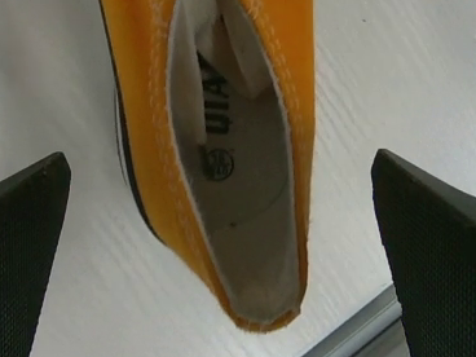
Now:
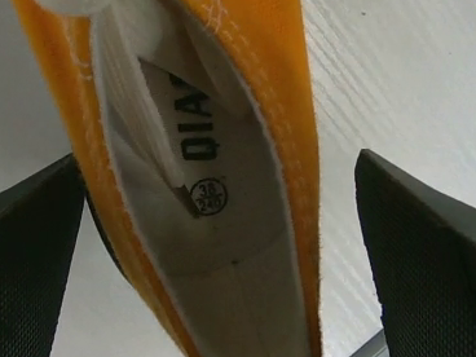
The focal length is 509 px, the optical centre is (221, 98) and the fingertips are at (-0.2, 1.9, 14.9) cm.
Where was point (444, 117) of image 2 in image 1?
[426, 113]
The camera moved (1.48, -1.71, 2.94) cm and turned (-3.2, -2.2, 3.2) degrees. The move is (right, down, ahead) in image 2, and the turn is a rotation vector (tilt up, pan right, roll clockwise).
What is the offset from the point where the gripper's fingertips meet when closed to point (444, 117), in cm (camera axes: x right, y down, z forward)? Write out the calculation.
In image 1: (426, 113)
Lens distortion: small
Without the rotation = (426, 113) rotated by (3.2, 2.2, -3.2) degrees = (449, 72)
Disparity in y = 72 − 117 = -45 px
Pixels from centre = 72 − 98 = -26 px
Depth = (focal length × move down − pixels from centre × move ahead) / disparity = (509 × (-1.71) − (-26) × 2.94) / (-45) = (-870.39 − (-76.44)) / (-45) = -793.95 / (-45) = 17.6 cm
Right of the camera = (x − centre x) × depth / focal length = (444 − 221) × 17.6 / 509 = 7.7 cm
Down from the camera = (y − centre y) × depth / focal length = (117 − 98) × 17.6 / 509 = 0.7 cm
Offset = (right, down, depth) − fingertips = (7.7, 0.7, 17.6) − (-0.2, 1.9, 14.9) = (7.9, -1.2, 2.7) cm
If I closed now, would that point be between the fingertips? no
